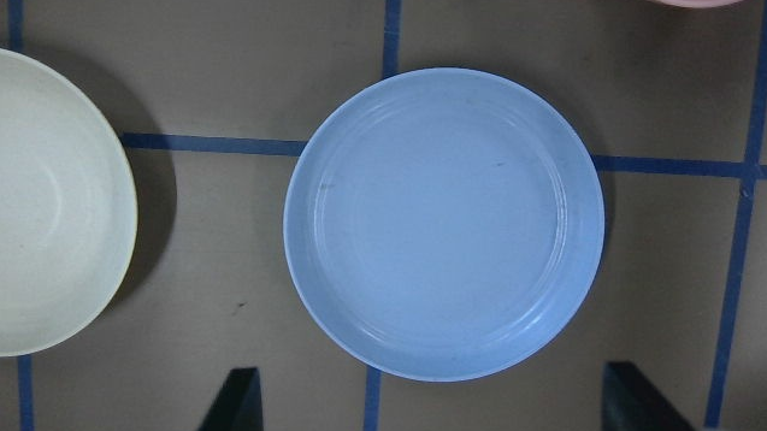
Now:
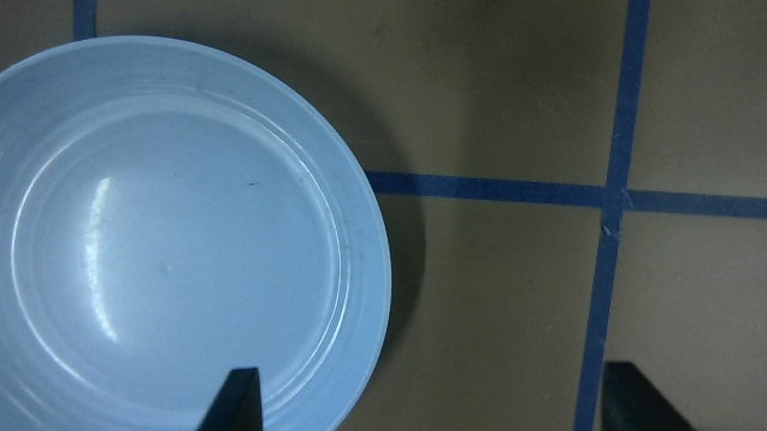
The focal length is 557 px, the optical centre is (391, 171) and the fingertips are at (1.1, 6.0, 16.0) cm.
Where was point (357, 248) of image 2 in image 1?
[571, 207]
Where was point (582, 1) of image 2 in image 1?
[728, 37]
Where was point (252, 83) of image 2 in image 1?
[511, 96]
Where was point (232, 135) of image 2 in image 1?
[486, 130]
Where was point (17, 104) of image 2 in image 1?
[354, 113]
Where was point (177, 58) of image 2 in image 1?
[460, 80]
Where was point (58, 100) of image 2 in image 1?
[376, 110]
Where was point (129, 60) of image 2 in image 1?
[428, 83]
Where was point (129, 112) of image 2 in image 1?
[418, 117]
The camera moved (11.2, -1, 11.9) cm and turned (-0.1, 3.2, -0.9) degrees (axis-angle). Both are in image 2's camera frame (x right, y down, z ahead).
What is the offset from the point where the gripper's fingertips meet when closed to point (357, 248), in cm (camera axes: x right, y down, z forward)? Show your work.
Match in image 1: (571, 207)
Lens distortion: small
Without the rotation = (571, 207) rotated by (0.1, -3.2, 0.9) degrees = (537, 208)
Parallax in x = 537 − 357 = 180 px
Pixels from centre = 537 − 391 = 146 px
Depth = (focal length × move right − pixels from centre × move ahead) ÷ parallax = (557 × 11.2 − 146 × 11.9) ÷ 180 = (6238.4 − 1737.4) ÷ 180 = 4501 ÷ 180 = 25.0 cm
Right of the camera = (x − centre x) × depth ÷ focal length = (357 − 391) × 25.0 ÷ 557 = -1.5 cm
Down from the camera = (y − centre y) × depth ÷ focal length = (248 − 171) × 25.0 ÷ 557 = 3.5 cm
From the fingertips = (right, down, depth) − fingertips = (-1.5, 3.5, 25.0) − (1.1, 6.0, 16.0) = (-2.6, -2.5, 9.0) cm
Would the fingertips close on that exact spot? no
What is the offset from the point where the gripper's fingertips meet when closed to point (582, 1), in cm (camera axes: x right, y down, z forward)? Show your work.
Match in image 1: (728, 37)
Lens distortion: small
Without the rotation = (728, 37) rotated by (0.1, -3.2, 0.9) degrees = (689, 45)
Parallax in x = 689 − 582 = 107 px
Pixels from centre = 689 − 391 = 298 px
Depth = (focal length × move right − pixels from centre × move ahead) ÷ parallax = (557 × 11.2 − 298 × 11.9) ÷ 107 = (6238.4 − 3546.2) ÷ 107 = 2692.2 ÷ 107 = 25.2 cm
Right of the camera = (x − centre x) × depth ÷ focal length = (582 − 391) × 25.2 ÷ 557 = 8.6 cm
Down from the camera = (y − centre y) × depth ÷ focal length = (1 − 171) × 25.2 ÷ 557 = -7.7 cm
From the fingertips = (right, down, depth) − fingertips = (8.6, -7.7, 25.2) − (1.1, 6.0, 16.0) = (7.5, -13.7, 9.2) cm
Would the fingertips close on that exact spot? no
